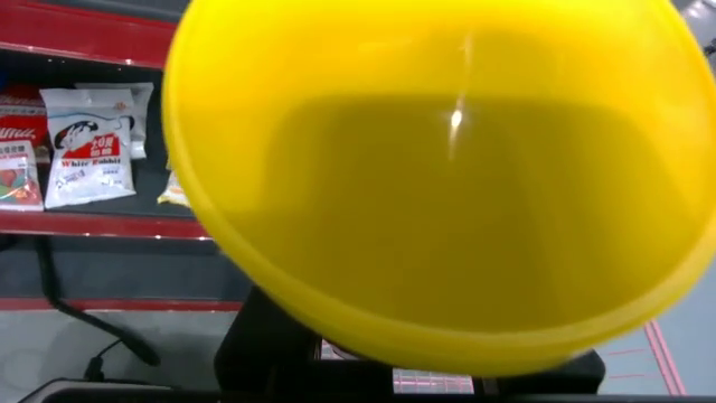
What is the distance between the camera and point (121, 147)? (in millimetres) 655 millimetres or so.
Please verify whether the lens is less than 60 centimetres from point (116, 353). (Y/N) N
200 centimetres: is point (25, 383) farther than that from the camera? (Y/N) N
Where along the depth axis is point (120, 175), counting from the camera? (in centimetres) Around 64.8 centimetres.
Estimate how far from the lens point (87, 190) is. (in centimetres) The camera is 63.2 centimetres from point (87, 190).
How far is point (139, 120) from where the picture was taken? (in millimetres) Roughly 698 millimetres from the viewpoint.
